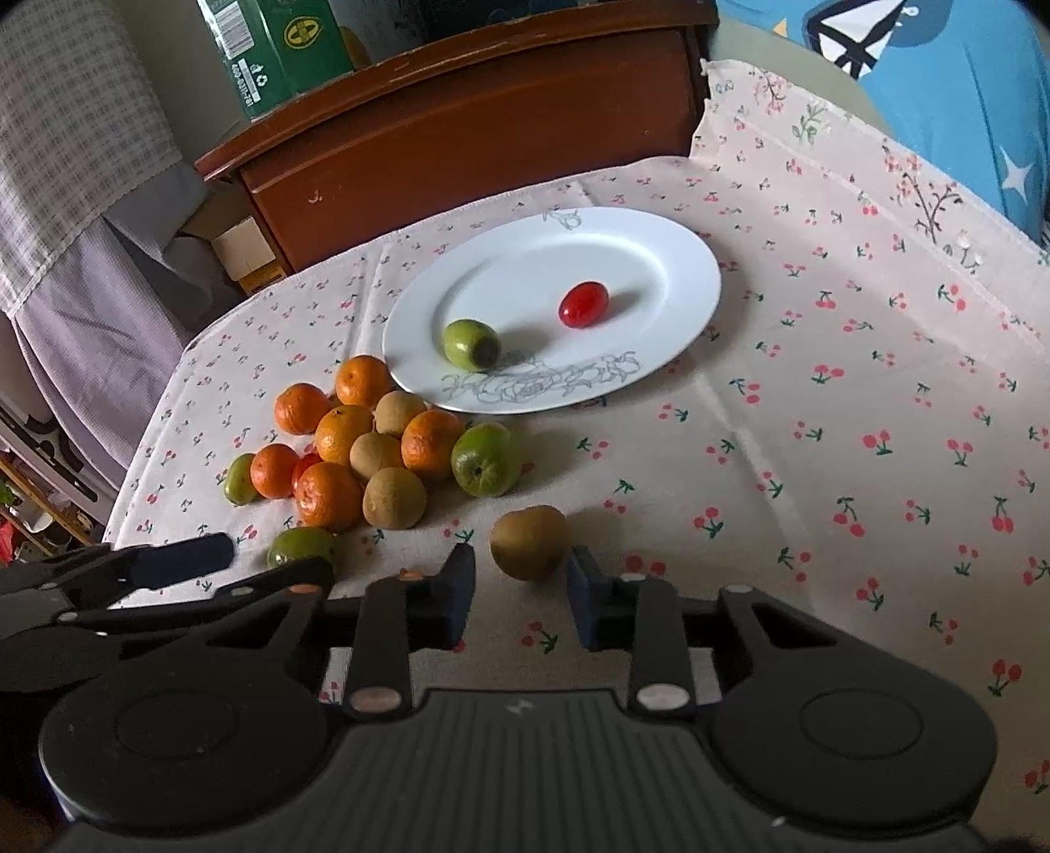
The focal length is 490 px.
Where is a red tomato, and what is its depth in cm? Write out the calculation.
Pixel: (585, 303)
Edges: (569, 291), (598, 319)
Apparent size = sqrt((598 - 569)^2 + (319 - 291)^2) = 40 px
Physical size: about 2.1 cm
Distance from the camera = focal length * physical size / apparent size = 490 * 2.1 / 40 = 25.7 cm
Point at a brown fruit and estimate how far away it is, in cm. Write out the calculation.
Pixel: (395, 496)
Edges: (363, 498), (426, 498)
Apparent size = 426 - 363 = 63 px
Physical size: about 2.6 cm
Distance from the camera = focal length * physical size / apparent size = 490 * 2.6 / 63 = 20.2 cm
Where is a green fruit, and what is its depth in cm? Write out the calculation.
Pixel: (486, 454)
Edges: (480, 424), (493, 496)
Apparent size = sqrt((493 - 480)^2 + (496 - 424)^2) = 73 px
Physical size: about 2.9 cm
Distance from the camera = focal length * physical size / apparent size = 490 * 2.9 / 73 = 19.5 cm
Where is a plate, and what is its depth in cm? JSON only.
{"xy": [508, 279], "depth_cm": 31.0}
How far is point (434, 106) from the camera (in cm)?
34.2
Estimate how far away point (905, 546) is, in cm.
13.4
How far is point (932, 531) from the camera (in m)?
0.13
